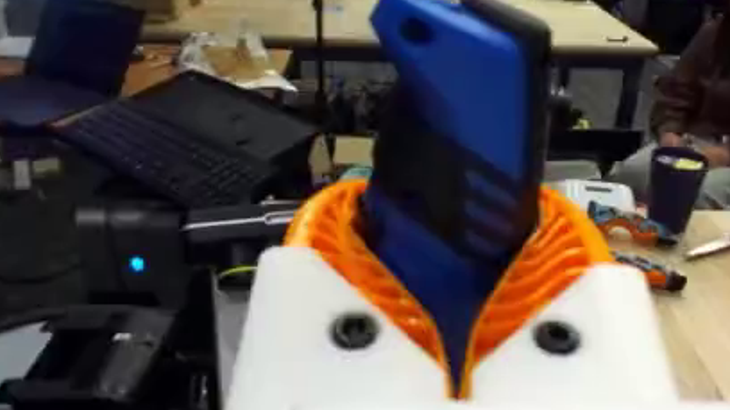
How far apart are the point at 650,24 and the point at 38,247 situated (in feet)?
13.389

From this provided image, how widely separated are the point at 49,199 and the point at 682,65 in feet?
7.892

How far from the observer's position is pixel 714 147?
5.684 feet

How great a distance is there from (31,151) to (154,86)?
5.362ft

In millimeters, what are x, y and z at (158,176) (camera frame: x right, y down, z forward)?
(-297, -43, 994)

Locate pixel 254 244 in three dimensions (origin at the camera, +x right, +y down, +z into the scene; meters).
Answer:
(-0.049, 0.017, 0.306)

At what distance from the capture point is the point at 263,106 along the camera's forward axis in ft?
3.907

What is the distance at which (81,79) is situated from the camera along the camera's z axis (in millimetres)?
1645

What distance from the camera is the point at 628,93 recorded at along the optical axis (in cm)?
219.1

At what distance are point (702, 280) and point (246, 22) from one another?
1625mm

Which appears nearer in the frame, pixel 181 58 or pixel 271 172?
pixel 271 172

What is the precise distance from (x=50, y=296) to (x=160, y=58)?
0.892 meters

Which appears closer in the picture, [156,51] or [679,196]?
[679,196]

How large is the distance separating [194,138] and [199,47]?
0.614m

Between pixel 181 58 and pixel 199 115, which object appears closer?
pixel 199 115

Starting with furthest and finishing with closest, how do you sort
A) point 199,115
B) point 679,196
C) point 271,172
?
point 199,115
point 271,172
point 679,196

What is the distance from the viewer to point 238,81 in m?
1.551

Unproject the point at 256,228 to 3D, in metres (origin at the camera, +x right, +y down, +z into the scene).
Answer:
(-0.048, 0.010, 0.307)

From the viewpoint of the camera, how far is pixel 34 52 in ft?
5.567

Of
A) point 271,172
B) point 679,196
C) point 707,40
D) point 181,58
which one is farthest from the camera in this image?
point 707,40

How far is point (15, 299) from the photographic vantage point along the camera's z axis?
220.0 centimetres

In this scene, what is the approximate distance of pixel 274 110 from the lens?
1.175 meters

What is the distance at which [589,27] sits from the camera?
224.1 centimetres
